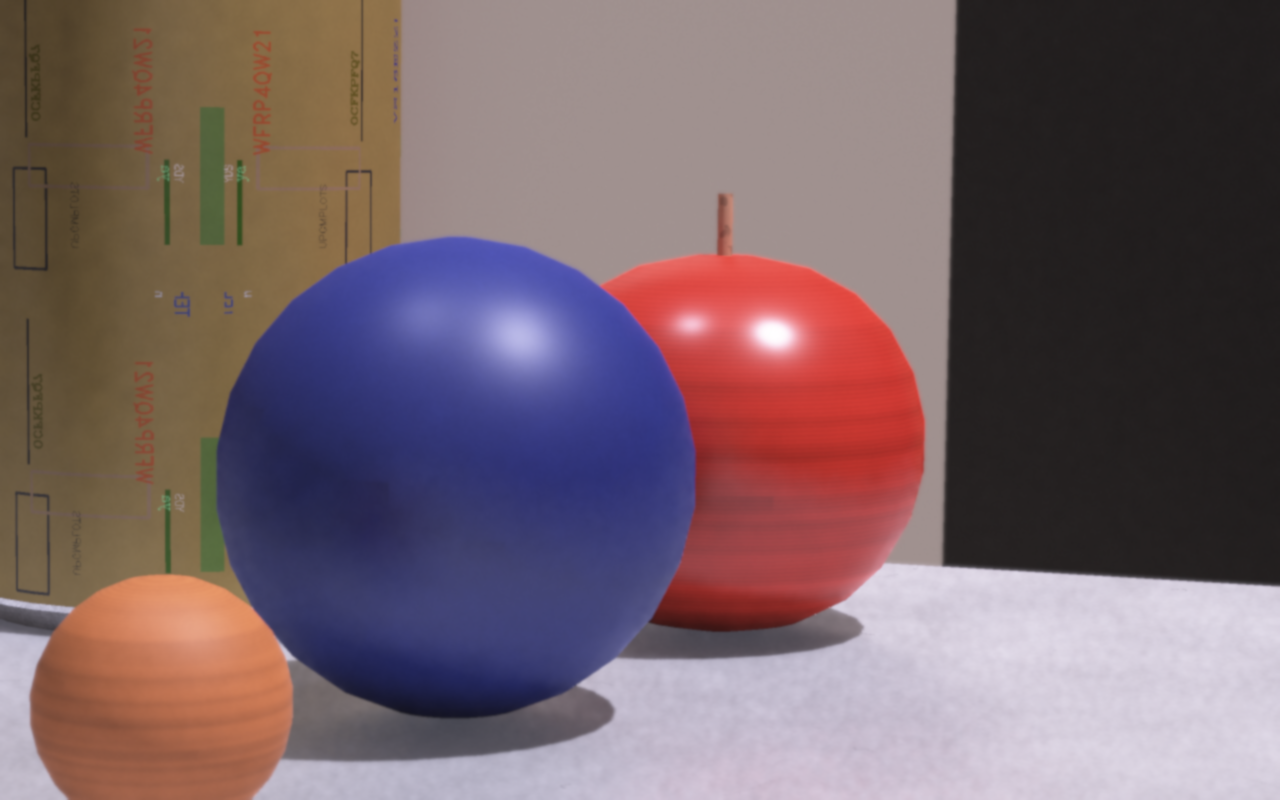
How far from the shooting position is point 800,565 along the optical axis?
1.426ft

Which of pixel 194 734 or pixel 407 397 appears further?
pixel 407 397

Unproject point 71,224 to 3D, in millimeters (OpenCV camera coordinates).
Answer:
(-89, -28, 438)

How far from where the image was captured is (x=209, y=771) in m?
0.311

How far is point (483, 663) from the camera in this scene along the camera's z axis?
1.200ft

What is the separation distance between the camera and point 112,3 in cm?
43.3

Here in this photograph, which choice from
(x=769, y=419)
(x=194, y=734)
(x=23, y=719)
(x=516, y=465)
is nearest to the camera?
(x=194, y=734)

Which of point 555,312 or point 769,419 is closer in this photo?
point 555,312

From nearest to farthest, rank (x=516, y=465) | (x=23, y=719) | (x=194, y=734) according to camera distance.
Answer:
(x=194, y=734), (x=516, y=465), (x=23, y=719)

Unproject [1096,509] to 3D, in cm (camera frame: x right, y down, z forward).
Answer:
(89.3, 21.4, 545.2)

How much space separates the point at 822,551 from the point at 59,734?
15.6cm

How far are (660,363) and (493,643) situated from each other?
4.6cm

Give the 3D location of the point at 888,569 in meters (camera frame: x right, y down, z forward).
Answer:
(0.047, 0.032, 0.526)

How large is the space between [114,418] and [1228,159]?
4.789m

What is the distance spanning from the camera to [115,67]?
434 millimetres

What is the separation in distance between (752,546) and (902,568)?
10.3 cm

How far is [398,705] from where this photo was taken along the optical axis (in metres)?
0.377

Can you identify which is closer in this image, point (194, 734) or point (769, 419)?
point (194, 734)

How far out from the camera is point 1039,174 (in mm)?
5583

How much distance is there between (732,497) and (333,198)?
8.2 centimetres

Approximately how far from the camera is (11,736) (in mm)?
373

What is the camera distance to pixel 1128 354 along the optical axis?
5.346 metres

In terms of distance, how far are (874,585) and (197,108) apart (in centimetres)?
15.5
